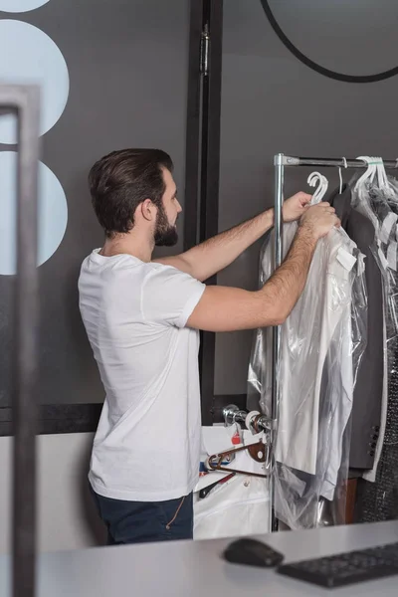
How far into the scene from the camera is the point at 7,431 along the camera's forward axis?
2646 millimetres

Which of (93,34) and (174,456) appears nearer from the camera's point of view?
(174,456)

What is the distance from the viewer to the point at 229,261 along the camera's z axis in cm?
266

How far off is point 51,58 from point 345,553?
209cm

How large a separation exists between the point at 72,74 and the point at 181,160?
0.49 meters

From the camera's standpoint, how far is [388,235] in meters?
2.50

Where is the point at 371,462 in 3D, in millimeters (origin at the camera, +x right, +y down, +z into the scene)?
(519, 492, 2412)

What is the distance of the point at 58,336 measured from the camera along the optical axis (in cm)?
277

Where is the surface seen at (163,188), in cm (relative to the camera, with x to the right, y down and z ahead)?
(-10, -33, 238)

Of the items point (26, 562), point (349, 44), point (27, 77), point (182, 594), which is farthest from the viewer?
point (349, 44)

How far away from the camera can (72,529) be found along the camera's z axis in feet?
9.07

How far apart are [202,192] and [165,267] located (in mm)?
877

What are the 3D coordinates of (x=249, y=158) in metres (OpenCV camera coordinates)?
(0.19, -0.52, 3.01)

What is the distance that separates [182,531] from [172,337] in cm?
53

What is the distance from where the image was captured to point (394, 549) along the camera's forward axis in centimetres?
122

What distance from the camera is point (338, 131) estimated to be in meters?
3.13

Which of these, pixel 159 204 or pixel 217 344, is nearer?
pixel 159 204

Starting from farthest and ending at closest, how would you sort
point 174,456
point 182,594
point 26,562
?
point 174,456, point 182,594, point 26,562

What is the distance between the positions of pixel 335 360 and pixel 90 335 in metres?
0.73

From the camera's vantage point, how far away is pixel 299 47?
10.1 ft

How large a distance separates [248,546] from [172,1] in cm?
224

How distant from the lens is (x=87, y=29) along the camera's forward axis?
2.78m

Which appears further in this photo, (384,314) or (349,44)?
(349,44)
